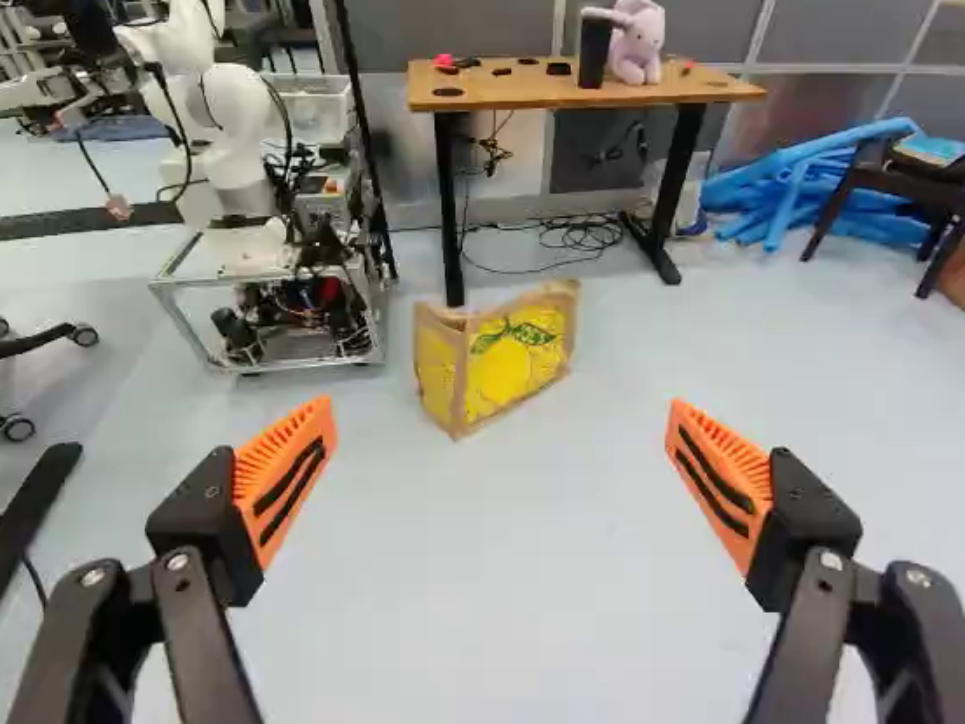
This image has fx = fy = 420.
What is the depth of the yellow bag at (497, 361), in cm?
123.4
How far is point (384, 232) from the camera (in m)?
1.437
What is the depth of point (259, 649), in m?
0.791
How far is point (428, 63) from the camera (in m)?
1.453
